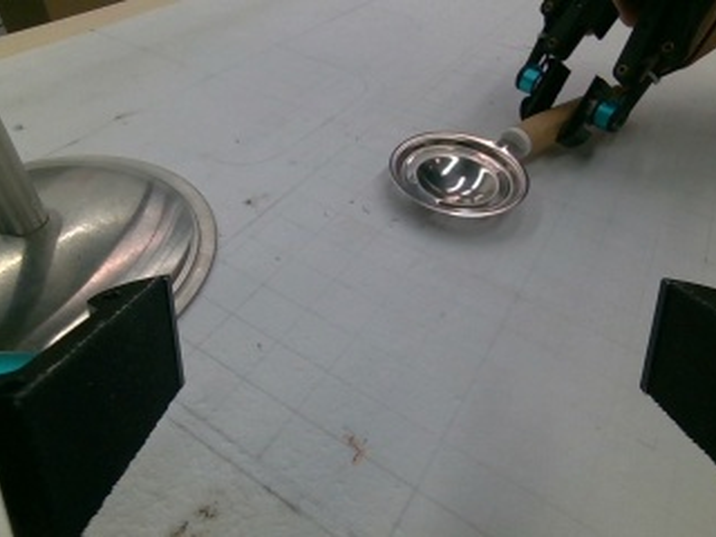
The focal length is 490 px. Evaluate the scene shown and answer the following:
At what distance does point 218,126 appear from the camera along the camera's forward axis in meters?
0.296

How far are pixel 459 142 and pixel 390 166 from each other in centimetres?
4.6

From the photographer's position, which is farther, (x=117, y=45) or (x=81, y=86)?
(x=117, y=45)

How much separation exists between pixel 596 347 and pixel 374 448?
0.102 m

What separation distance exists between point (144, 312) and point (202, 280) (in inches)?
4.96

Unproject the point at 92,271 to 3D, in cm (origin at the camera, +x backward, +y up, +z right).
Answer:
(-19.6, -0.1, -10.7)

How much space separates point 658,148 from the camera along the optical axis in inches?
12.47

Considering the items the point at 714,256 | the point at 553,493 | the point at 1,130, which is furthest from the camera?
the point at 714,256

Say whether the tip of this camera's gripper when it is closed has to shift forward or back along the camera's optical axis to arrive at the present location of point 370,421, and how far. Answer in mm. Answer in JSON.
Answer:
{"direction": "forward", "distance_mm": 53}

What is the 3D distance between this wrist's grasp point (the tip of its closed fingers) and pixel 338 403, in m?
0.071

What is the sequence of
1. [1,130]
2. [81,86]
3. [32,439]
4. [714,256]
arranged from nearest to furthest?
1. [32,439]
2. [1,130]
3. [714,256]
4. [81,86]

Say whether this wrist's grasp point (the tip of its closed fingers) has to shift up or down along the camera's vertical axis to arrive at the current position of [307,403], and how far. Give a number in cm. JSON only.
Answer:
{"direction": "down", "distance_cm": 4.0}

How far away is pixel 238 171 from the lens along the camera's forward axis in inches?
10.42

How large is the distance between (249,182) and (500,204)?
0.428 ft

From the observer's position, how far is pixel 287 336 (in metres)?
0.189

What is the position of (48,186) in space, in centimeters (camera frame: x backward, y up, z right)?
(-22.8, 3.8, -14.6)

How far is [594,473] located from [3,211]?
0.234 meters

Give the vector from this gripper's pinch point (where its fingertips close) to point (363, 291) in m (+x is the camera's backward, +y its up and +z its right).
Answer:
(-0.095, -0.003, -0.008)

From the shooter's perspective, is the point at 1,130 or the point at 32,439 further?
the point at 1,130

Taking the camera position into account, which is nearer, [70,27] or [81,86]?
[81,86]

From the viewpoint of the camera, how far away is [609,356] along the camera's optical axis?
0.193 metres

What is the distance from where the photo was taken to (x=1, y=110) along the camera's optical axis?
0.292 m

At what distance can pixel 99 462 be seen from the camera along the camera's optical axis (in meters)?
0.068

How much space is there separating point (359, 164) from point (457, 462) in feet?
0.571

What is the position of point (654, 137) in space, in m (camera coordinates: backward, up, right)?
(-0.326, 0.089, 0.202)

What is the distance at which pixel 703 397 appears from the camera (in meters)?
0.078

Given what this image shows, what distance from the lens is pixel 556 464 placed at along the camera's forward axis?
0.524 ft
